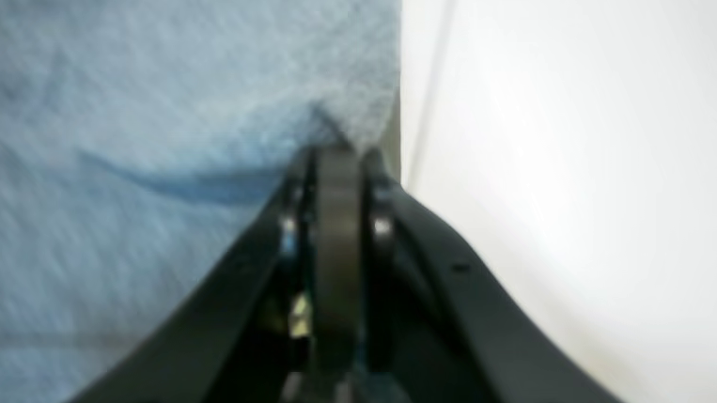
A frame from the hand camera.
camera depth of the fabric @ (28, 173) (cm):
15.8
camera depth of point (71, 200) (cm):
15.4
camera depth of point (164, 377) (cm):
6.1
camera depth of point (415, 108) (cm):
17.1
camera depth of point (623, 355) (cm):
14.9
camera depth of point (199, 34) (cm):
16.7
